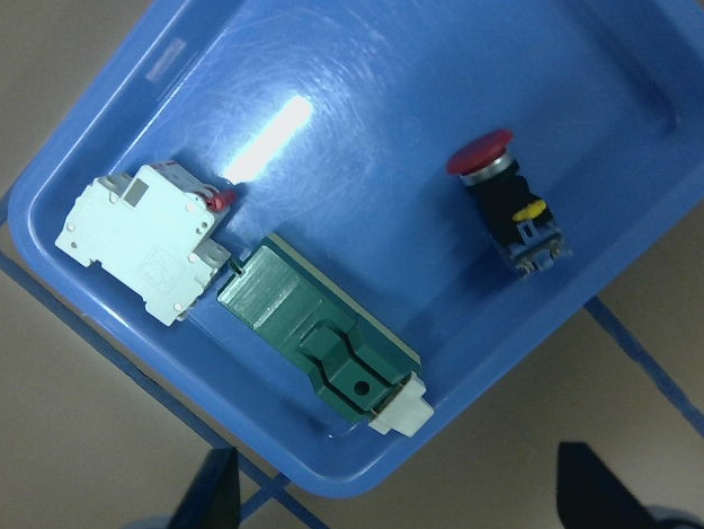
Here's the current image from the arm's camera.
Query: Find the depth of point 143,67. Use metres. Round it.
Result: 0.26
Query: Which has the larger depth value, point 499,503 or point 319,219?
Result: point 499,503
Query: Of point 469,411 and point 460,93, which is a longer way from the camera?
Result: point 469,411
